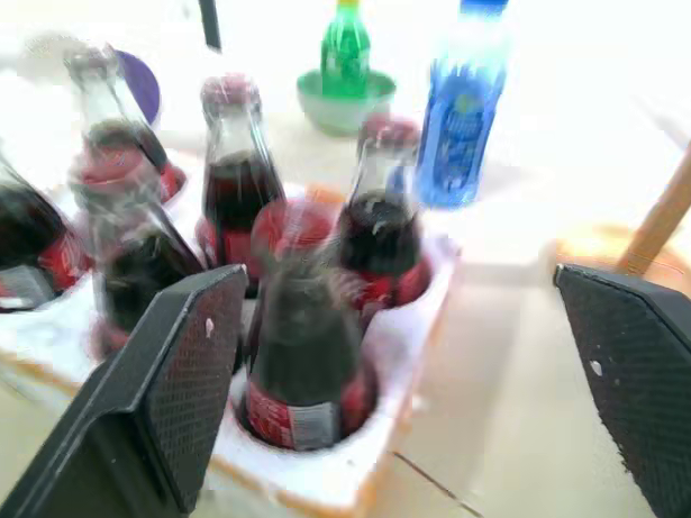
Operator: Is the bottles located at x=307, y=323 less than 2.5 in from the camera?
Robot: Nope.
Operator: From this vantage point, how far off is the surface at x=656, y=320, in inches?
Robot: Approximately 2.8 in.
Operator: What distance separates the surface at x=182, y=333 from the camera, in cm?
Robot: Approximately 6.8 cm.
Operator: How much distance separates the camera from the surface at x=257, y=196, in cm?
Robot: Approximately 22.9 cm.
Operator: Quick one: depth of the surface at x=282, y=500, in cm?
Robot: Approximately 15.7 cm.
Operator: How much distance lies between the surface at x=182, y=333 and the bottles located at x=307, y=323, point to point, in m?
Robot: Approximately 0.080 m.
